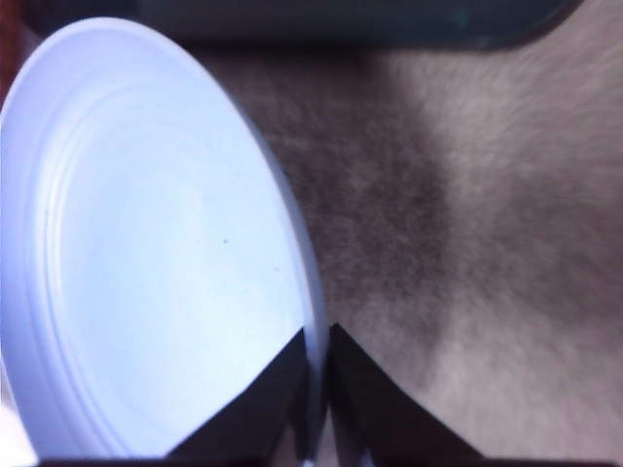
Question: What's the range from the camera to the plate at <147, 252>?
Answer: 17.5 centimeters.

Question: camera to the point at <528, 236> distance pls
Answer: 12.4 centimeters.

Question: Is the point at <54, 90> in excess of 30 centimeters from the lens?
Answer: No.

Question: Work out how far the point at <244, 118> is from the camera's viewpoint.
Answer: 9.9 centimeters.

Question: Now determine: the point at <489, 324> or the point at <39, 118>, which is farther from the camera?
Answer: The point at <39, 118>.

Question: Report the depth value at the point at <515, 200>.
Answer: 12.5 centimeters.

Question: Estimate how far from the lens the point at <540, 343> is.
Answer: 12.5 centimeters.

